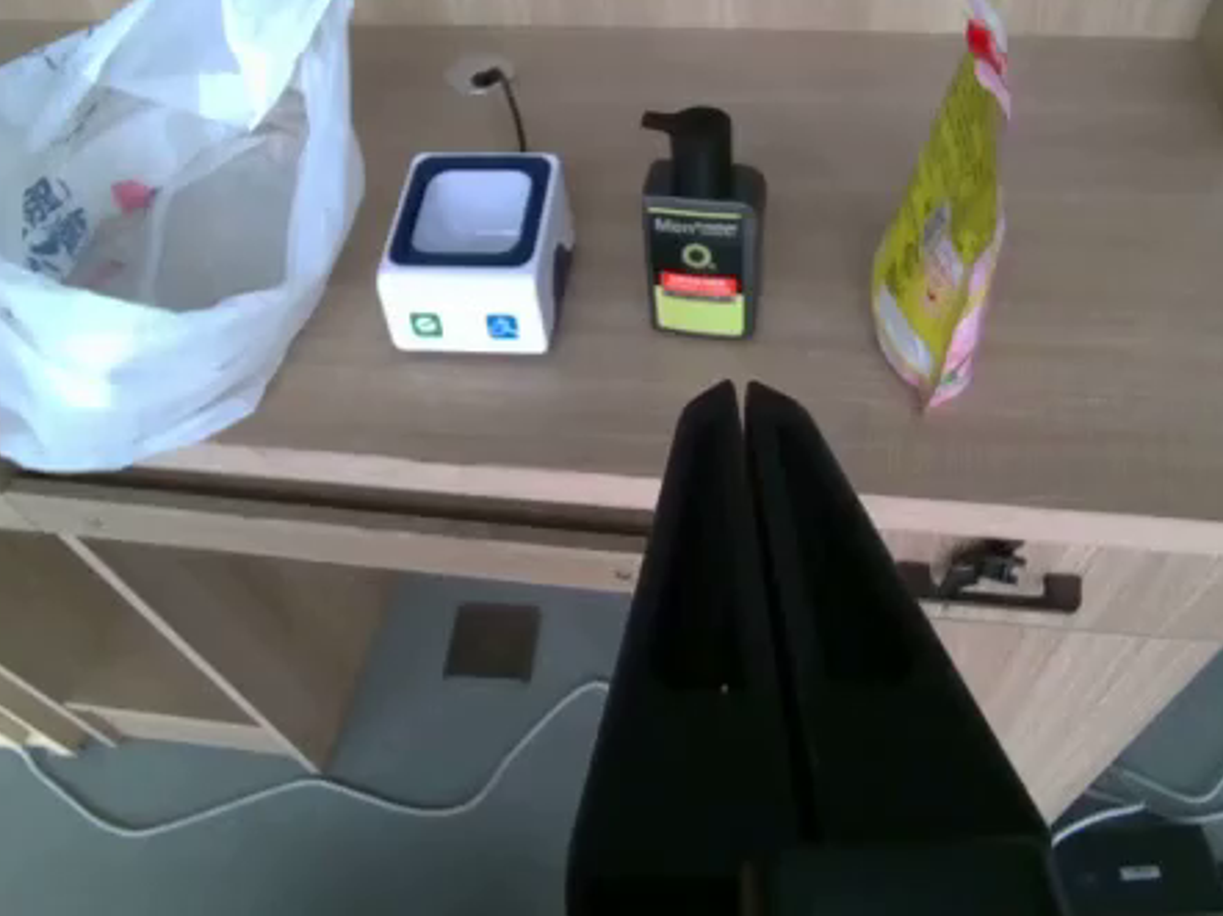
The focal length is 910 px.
Quick one: is the dark pump bottle under 10 centimeters wide? Yep
